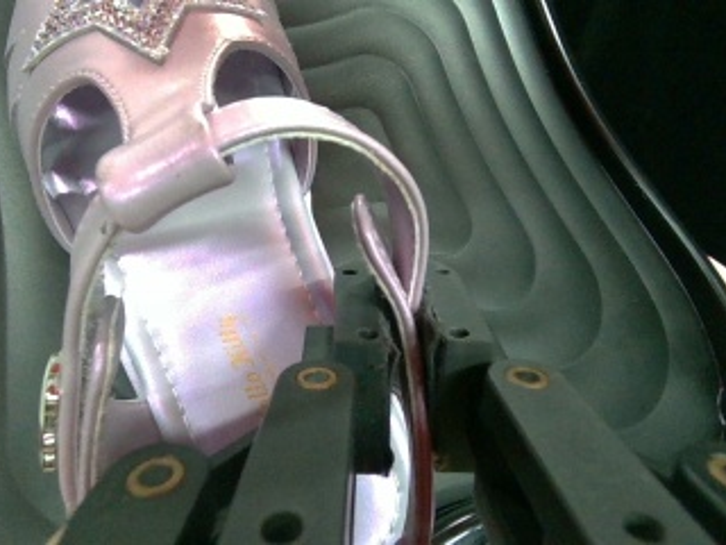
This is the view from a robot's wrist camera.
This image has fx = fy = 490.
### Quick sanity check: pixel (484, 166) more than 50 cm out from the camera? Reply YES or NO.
NO

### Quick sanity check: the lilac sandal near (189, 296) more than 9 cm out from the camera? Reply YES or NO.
YES

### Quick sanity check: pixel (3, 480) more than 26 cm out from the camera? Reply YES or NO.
NO

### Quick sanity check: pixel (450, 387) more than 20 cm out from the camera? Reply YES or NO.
NO

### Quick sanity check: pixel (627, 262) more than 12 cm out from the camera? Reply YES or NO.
YES

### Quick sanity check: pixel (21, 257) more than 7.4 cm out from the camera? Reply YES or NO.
YES

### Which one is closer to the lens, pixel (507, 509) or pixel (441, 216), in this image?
Pixel (507, 509)

